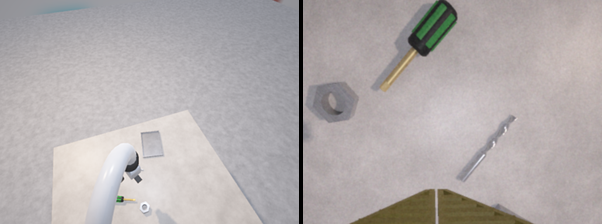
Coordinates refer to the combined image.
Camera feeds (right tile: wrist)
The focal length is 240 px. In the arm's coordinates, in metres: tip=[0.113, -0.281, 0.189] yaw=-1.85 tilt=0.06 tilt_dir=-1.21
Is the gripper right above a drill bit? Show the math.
Drill bit: pixel (484, 153)
Going straight down, the gripper lands at: (427, 112)
Offset right in the picture ≈ 0.068 m
Offset up in the picture ≈ -0.051 m
Picture right, in the arm's axes = (cos(yaw), sin(yaw)) = (cos(-1.85), sin(-1.85)) = (-0.276, -0.961)
Picture up, in the arm's axes = (-sin(yaw), cos(yaw)) = (0.961, -0.276)
Move = offset right × picture right + offset up × picture up = 0.068 × (-0.276, -0.961) + (-0.051) × (0.961, -0.276) = (-0.068, -0.051) m
Goal = tip + move = (0.113, -0.281) + (-0.068, -0.051) = (0.045, -0.332) m
Length of the move = √((-0.068)² + (-0.051)²) = 0.085 m
Lined up (within 0.02 m)? 0.085 ≥ 0.02, so no
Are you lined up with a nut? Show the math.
Nut: pixel (326, 107)
Going straight down, the gripper lands at: (427, 112)
Offset right in the picture ≈ -0.108 m
Offset up in the picture ≈ 0.012 m
Picture right, in the arm's axes = (cos(yaw), sin(yaw)) = (cos(-1.85), sin(-1.85)) = (-0.276, -0.961)
Picture up, in the arm's axes = (-sin(yaw), cos(yaw)) = (0.961, -0.276)
Move = offset right × picture right + offset up × picture up = -0.108 × (-0.276, -0.961) + 0.012 × (0.961, -0.276) = (0.041, 0.100) m
Goal = tip + move = (0.113, -0.281) + (0.041, 0.100) = (0.154, -0.181) m
Length of the move = √(0.041² + 0.100²) = 0.108 m
Lined up (within 0.02 m)? 0.108 ≥ 0.02, so no
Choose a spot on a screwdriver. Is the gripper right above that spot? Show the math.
Screwdriver: pixel (425, 36)
Going straight down, the gripper lands at: (427, 112)
Offset right in the picture ≈ 0.001 m
Offset up in the picture ≈ 0.077 m
Picture right, in the arm's axes = (cos(yaw), sin(yaw)) = (cos(-1.85), sin(-1.85)) = (-0.276, -0.961)
Picture up, in the arm's axes = (-sin(yaw), cos(yaw)) = (0.961, -0.276)
Move = offset right × picture right + offset up × picture up = 0.001 × (-0.276, -0.961) + 0.077 × (0.961, -0.276) = (0.074, -0.022) m
Goal = tip + move = (0.113, -0.281) + (0.074, -0.022) = (0.187, -0.303) m
Length of the move = √(0.074² + (-0.022)²) = 0.077 m
Lined up (within 0.02 m)? 0.077 ≥ 0.02, so no
